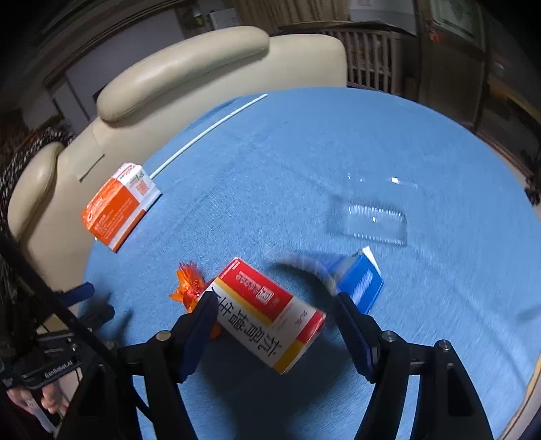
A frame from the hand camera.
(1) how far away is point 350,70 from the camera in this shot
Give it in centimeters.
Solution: 141.6 cm.
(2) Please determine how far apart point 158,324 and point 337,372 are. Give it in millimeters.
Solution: 162 mm.
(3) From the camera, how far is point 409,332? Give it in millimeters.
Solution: 120 mm.
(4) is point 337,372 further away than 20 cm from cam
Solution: No.
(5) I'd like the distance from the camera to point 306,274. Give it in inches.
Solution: 6.6 in.
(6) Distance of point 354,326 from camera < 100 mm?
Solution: Yes.
